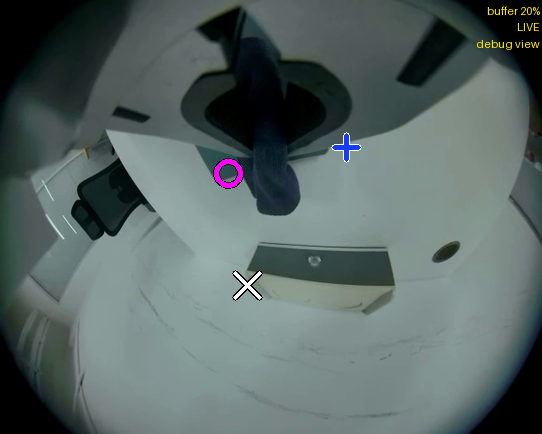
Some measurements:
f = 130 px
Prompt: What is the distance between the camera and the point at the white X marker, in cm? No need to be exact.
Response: Around 33 centimetres.

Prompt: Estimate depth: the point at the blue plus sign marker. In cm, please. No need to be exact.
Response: Around 10 centimetres.

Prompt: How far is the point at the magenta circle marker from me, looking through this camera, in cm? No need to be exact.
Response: Around 15 centimetres.

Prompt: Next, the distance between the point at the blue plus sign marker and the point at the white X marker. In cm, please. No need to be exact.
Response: Around 37 centimetres.

